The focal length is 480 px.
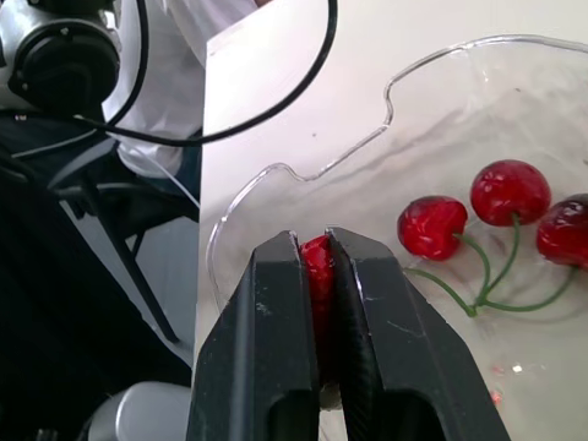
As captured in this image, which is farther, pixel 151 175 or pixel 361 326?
pixel 151 175

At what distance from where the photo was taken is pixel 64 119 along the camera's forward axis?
0.991 ft

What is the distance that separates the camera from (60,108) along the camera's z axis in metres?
0.29

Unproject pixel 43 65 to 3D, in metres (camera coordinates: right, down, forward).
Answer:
(-0.147, -0.091, 0.270)

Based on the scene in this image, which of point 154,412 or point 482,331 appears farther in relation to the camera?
point 154,412

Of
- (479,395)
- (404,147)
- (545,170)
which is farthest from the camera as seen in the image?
(404,147)

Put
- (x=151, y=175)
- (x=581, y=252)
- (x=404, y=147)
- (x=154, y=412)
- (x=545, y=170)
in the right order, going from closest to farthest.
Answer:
(x=581, y=252) < (x=545, y=170) < (x=404, y=147) < (x=154, y=412) < (x=151, y=175)

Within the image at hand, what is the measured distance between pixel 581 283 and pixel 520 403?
5.4 centimetres

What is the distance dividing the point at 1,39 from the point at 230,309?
0.29 metres

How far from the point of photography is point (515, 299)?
200 millimetres

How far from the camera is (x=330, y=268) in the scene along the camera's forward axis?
3.30 inches

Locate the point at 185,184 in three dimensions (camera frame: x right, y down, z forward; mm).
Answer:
(-244, -82, 1068)

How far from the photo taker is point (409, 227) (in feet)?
0.74

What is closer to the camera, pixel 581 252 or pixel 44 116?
pixel 581 252

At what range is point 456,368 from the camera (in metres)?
0.06

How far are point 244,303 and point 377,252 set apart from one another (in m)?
0.03

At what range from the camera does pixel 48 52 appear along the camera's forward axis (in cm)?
26.7

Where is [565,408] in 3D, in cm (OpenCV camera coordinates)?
(9.2, 6.4, 16.7)

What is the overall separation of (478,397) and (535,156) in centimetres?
21.8

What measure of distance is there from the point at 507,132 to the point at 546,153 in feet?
0.09

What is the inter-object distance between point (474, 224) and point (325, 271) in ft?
0.56

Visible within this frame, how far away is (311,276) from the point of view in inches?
3.25

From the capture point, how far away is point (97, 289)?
0.84m
